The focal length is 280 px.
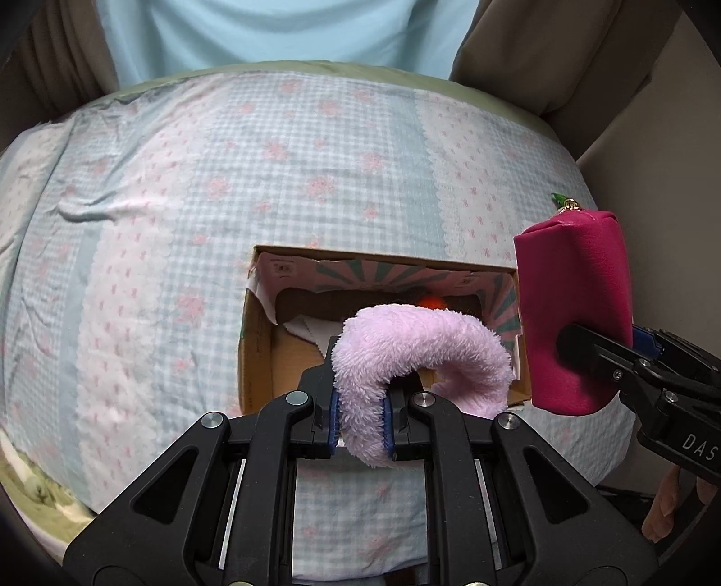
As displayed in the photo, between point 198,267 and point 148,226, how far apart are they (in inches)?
5.35

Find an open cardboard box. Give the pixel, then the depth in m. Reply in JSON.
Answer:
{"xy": [256, 342], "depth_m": 0.265}

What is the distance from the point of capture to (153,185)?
0.378 m

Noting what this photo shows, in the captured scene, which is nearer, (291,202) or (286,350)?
(286,350)

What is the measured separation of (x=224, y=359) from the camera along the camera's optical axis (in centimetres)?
31.5

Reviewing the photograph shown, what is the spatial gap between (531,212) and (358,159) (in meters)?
0.366

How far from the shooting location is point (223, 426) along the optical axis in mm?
63

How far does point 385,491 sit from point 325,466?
8.8 centimetres

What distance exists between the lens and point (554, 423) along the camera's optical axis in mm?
341

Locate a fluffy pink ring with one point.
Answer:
[420, 351]

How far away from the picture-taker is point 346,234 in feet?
1.325

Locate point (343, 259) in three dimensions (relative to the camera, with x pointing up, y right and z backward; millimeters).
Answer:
(17, -18, -290)

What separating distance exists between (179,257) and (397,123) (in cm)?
47.1

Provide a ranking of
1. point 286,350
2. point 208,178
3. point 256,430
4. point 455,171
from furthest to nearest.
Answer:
point 455,171 → point 208,178 → point 286,350 → point 256,430

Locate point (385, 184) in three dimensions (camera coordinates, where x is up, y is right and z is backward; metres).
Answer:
(0.152, 0.041, -0.443)

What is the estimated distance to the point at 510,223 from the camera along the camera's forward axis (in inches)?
18.39

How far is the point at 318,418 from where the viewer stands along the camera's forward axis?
7.4 centimetres

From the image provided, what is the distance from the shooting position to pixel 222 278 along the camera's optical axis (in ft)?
1.149

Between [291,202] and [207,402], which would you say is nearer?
[207,402]
